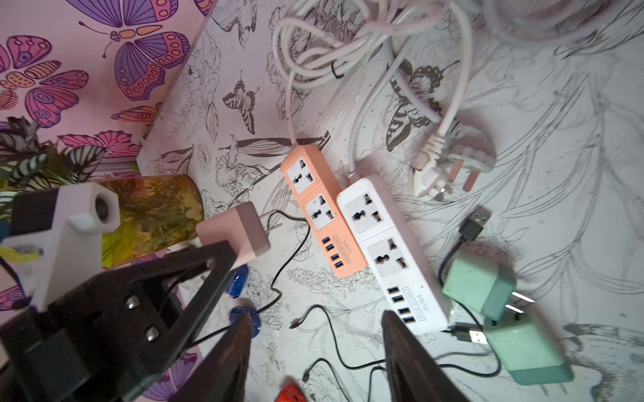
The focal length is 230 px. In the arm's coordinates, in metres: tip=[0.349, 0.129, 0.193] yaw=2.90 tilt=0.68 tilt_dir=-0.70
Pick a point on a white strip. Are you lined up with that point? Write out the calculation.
White strip: at (387, 243)
Spot straight below the gripper: (419, 221)
Offset right in the picture ≈ -0.022 m
Offset up in the picture ≈ -0.019 m
Picture right, in the arm's axes = (cos(yaw), sin(yaw)) = (cos(2.90), sin(2.90)) = (-0.971, 0.239)
Picture up, in the arm's axes = (-sin(yaw), cos(yaw)) = (-0.239, -0.971)
Move = offset right × picture right + offset up × picture up = -0.022 × (-0.971, 0.239) + (-0.019) × (-0.239, -0.971) = (0.026, 0.013) m
Target = tip + move = (0.349, 0.129) + (0.026, 0.013) = (0.375, 0.142) m
Distance to move = √(0.026² + 0.013²) = 0.029 m
Lined up (within 0.02 m)? 0.029 ≥ 0.02, so no
